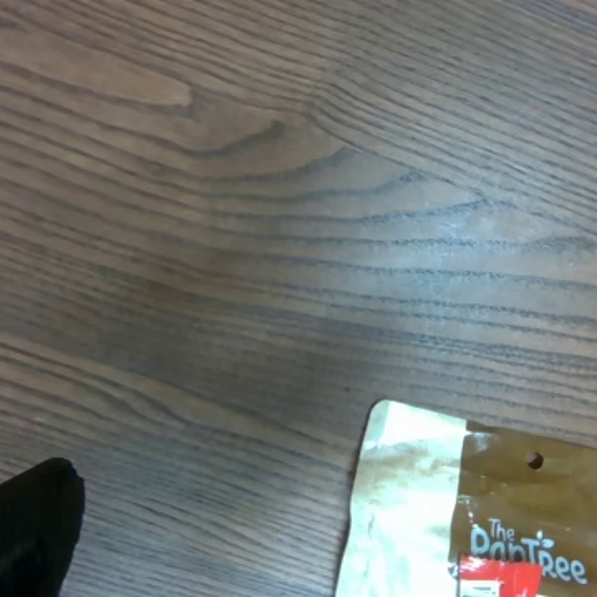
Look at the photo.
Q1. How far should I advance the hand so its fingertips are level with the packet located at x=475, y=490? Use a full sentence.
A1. The forward distance from the fingertips along the gripper's axis to the packet located at x=475, y=490 is 112mm.

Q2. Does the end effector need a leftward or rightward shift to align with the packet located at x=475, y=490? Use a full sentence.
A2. To center on the packet located at x=475, y=490, the arm must translate right.

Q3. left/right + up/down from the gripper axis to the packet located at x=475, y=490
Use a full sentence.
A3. The alignment correction needed for the packet located at x=475, y=490 in the gripper's frame is 53mm right and 114mm down.

